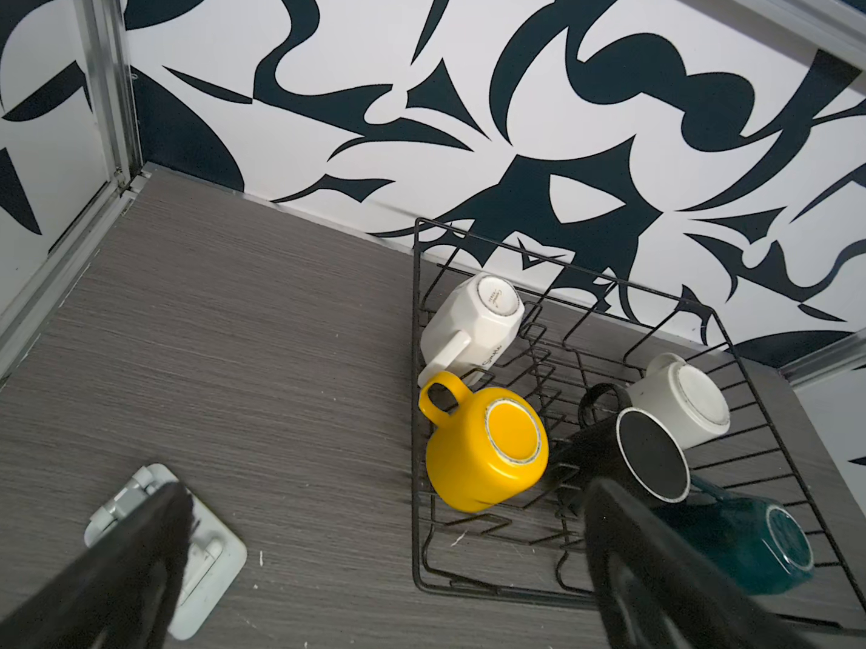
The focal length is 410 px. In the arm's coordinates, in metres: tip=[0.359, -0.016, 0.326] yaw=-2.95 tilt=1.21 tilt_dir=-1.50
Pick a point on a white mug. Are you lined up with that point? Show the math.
White mug: at (472, 329)
Where the gripper would land, going straight down: (253, 618)
Gap right in the picture ~ 0.157 m
Gap up in the picture ~ 0.202 m
Picture right, in the arm's axes = (cos(yaw), sin(yaw)) = (cos(-2.95), sin(-2.95)) = (-0.982, -0.190)
Picture up, in the arm's axes = (-sin(yaw), cos(yaw)) = (0.190, -0.982)
Move = gap right * picture right + gap up * picture up = 0.157 * (-0.982, -0.190) + 0.202 * (0.190, -0.982) = (-0.116, -0.228) m
Goal = tip + move = (0.359, -0.016) + (-0.116, -0.228) = (0.243, -0.244) m
Distance to move = sqrt((-0.116)**2 + (-0.228)**2) = 0.256 m
Lined up (within 0.02 m)? 0.256 >= 0.02, so no
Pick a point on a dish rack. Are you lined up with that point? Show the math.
Dish rack: at (508, 552)
Where the gripper would land, going straight down: (253, 618)
Gap right in the picture ~ 0.238 m
Gap up in the picture ~ 0.051 m
Picture right, in the arm's axes = (cos(yaw), sin(yaw)) = (cos(-2.95), sin(-2.95)) = (-0.982, -0.190)
Picture up, in the arm's axes = (-sin(yaw), cos(yaw)) = (0.190, -0.982)
Move = gap right * picture right + gap up * picture up = 0.238 * (-0.982, -0.190) + 0.051 * (0.190, -0.982) = (-0.224, -0.095) m
Goal = tip + move = (0.359, -0.016) + (-0.224, -0.095) = (0.135, -0.111) m
Distance to move = sqrt((-0.224)**2 + (-0.095)**2) = 0.243 m
Lined up (within 0.02 m)? 0.243 >= 0.02, so no
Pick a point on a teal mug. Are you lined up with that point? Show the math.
Teal mug: at (746, 534)
Where the gripper would land, going straight down: (253, 618)
Gap right in the picture ~ 0.404 m
Gap up in the picture ~ 0.050 m
Picture right, in the arm's axes = (cos(yaw), sin(yaw)) = (cos(-2.95), sin(-2.95)) = (-0.982, -0.190)
Picture up, in the arm's axes = (-sin(yaw), cos(yaw)) = (0.190, -0.982)
Move = gap right * picture right + gap up * picture up = 0.404 * (-0.982, -0.190) + 0.050 * (0.190, -0.982) = (-0.387, -0.126) m
Goal = tip + move = (0.359, -0.016) + (-0.387, -0.126) = (-0.028, -0.142) m
Distance to move = sqrt((-0.387)**2 + (-0.126)**2) = 0.407 m
Lined up (within 0.02 m)? 0.407 >= 0.02, so no
